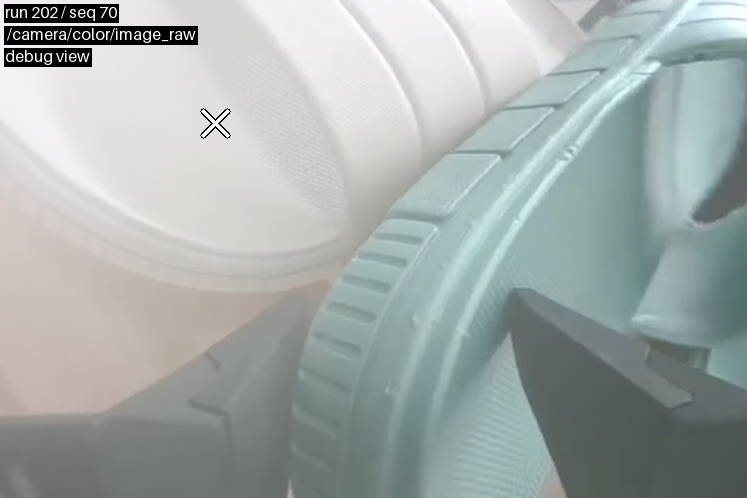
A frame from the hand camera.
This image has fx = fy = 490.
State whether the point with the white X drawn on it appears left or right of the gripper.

Should be left.

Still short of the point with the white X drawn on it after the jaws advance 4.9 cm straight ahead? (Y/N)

N

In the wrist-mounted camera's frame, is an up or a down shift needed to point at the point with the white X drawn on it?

Up in the wrist-cam view.

